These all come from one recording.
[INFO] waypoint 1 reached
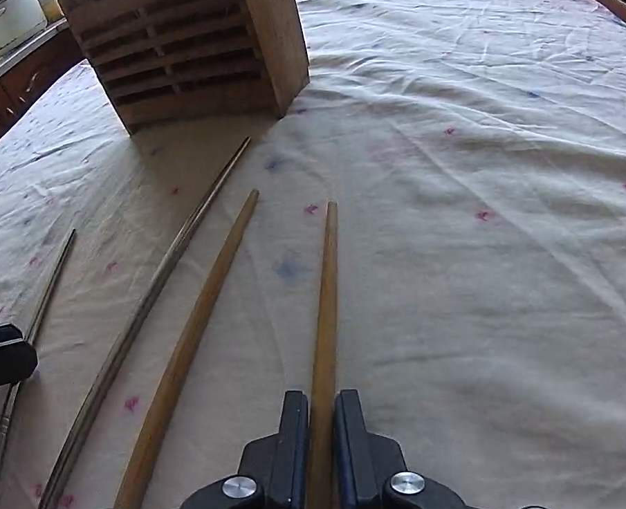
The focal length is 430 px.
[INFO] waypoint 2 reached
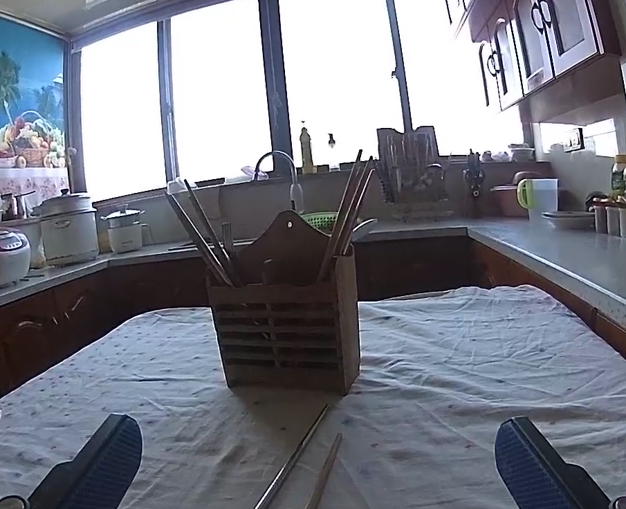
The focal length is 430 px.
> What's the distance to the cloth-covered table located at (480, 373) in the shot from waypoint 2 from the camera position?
42.0 cm
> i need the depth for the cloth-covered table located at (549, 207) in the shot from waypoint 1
16.5 cm
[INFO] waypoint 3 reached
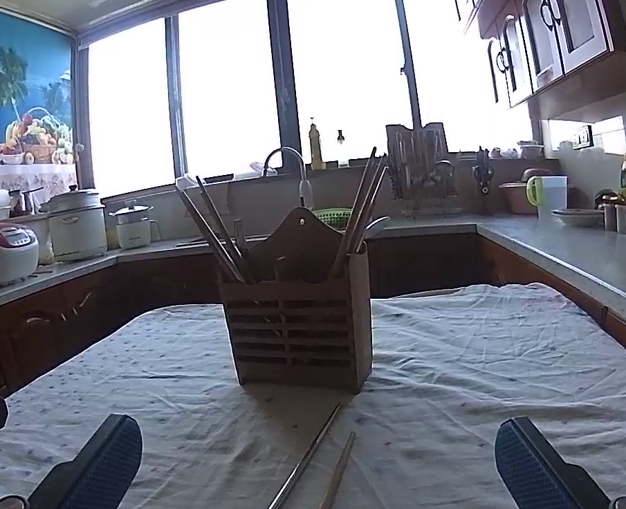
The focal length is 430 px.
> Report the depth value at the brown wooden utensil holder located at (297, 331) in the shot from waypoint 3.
43.5 cm
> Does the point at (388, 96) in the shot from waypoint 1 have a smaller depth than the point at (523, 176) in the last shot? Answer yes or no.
yes
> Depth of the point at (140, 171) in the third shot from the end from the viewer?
26.5 cm
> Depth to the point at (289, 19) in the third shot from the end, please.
26.2 cm
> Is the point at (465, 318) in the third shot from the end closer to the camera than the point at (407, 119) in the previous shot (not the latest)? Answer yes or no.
yes
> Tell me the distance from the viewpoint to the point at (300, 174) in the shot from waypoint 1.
21.7 cm
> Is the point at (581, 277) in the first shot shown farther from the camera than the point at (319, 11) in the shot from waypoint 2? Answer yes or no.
no
